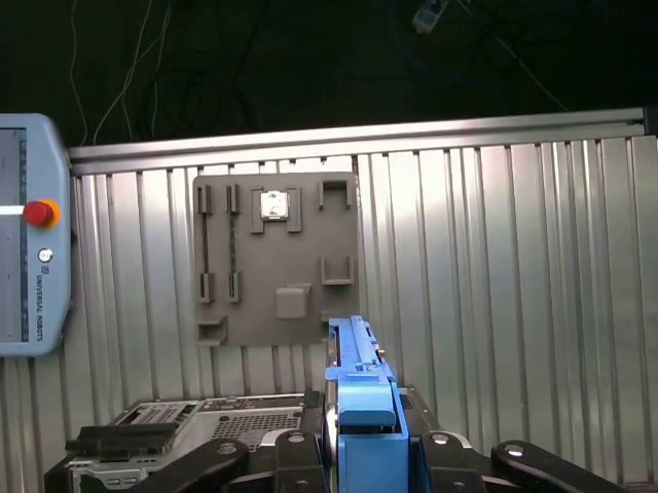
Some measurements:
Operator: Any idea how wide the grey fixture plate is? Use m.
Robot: 0.204
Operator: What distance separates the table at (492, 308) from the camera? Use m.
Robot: 0.523
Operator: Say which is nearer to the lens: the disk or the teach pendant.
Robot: disk
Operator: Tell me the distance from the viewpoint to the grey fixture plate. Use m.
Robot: 0.514
